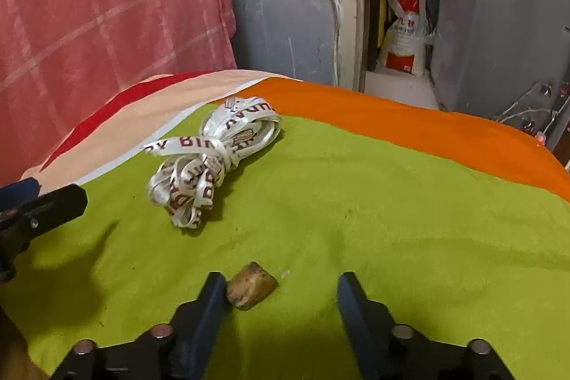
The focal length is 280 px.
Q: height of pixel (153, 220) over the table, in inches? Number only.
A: 0.0
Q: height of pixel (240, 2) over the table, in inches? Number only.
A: 0.6
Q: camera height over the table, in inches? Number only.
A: 4.5
